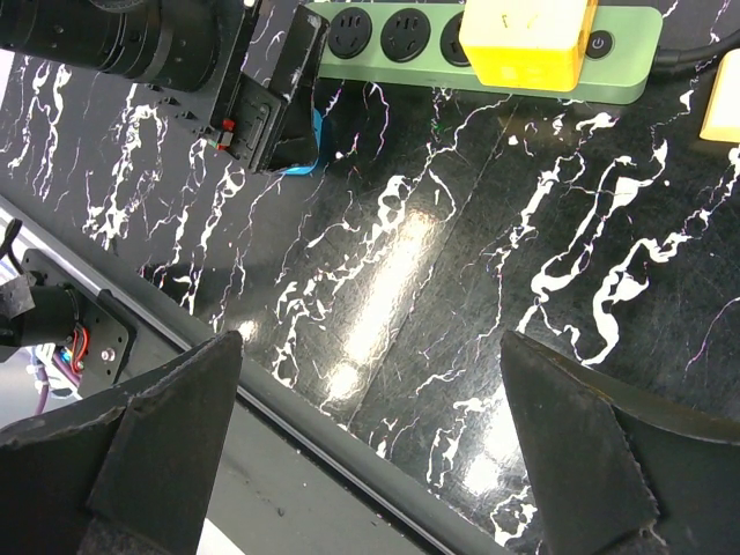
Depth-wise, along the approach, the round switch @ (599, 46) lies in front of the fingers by 0.193 meters.
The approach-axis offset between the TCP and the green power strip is 0.177 meters.
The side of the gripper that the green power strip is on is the right.
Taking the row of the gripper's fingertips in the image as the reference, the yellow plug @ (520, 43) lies above it.
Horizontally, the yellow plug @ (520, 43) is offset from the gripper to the right.
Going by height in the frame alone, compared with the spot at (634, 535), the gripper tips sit higher.
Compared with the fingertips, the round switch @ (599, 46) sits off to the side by 0.135 meters right.
